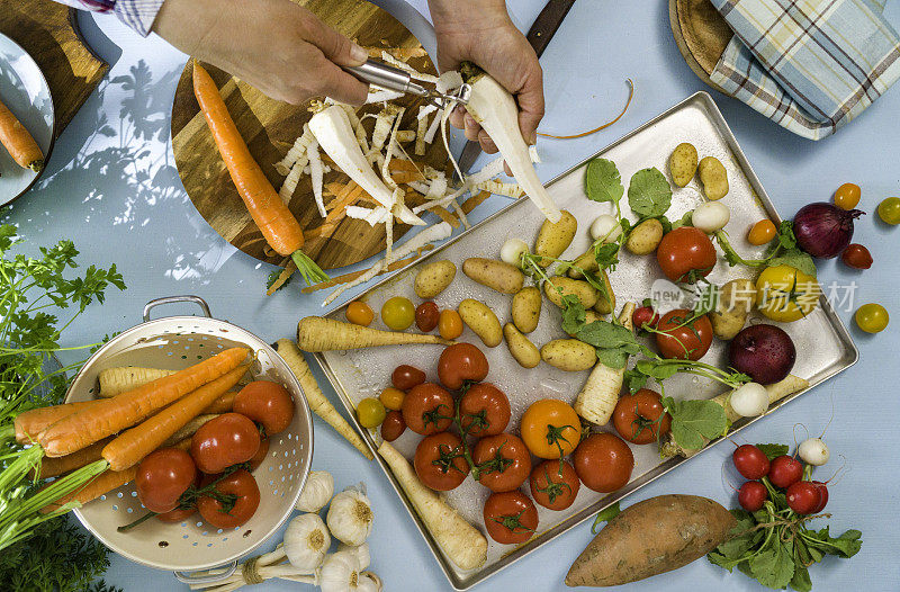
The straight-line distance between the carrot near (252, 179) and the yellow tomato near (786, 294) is 55.0 cm.
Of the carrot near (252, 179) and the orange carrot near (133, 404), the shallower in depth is the orange carrot.
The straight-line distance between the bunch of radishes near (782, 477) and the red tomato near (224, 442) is 56.8 cm.
